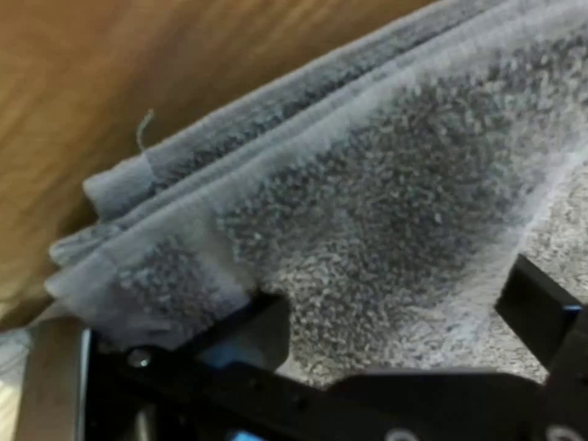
viewer distance to the surface at (408, 152) - 0.126 m
viewer distance to the towel located at (399, 158) - 0.127 m
viewer distance to the surface at (222, 297) - 0.128 m
viewer distance to the surface at (349, 247) - 0.136 m
viewer distance to the surface at (106, 277) - 0.114 m
